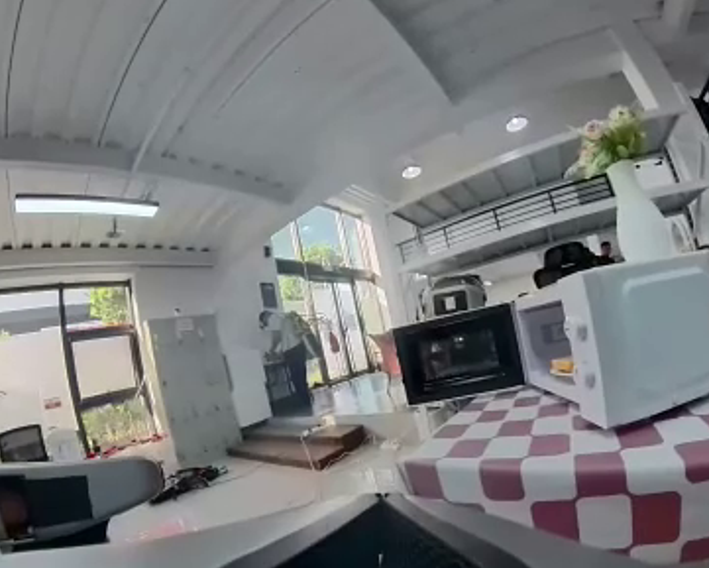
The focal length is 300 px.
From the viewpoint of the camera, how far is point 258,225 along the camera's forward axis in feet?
12.384

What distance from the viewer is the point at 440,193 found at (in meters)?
1.907

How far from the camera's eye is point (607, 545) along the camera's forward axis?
210mm

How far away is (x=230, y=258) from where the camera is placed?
4279mm

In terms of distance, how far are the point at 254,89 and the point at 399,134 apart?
1241 mm

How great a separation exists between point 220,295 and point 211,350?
98.6cm

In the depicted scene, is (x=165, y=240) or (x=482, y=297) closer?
(x=482, y=297)

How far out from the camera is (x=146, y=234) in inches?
134.44

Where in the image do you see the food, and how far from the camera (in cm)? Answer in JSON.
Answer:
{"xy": [564, 368], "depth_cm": 52.4}

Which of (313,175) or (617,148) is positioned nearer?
(617,148)

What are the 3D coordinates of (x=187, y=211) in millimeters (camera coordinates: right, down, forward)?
(-1893, -882, 3265)

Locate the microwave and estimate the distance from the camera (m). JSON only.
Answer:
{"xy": [649, 337], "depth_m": 0.312}

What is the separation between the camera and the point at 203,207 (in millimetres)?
3281

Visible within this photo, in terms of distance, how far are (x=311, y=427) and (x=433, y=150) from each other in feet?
18.195

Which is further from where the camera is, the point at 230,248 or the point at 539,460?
the point at 230,248

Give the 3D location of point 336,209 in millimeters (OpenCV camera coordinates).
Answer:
(-443, -1858, 7512)

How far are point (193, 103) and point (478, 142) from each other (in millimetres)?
4888

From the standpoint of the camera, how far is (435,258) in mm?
1805

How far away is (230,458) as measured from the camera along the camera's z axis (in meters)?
2.980
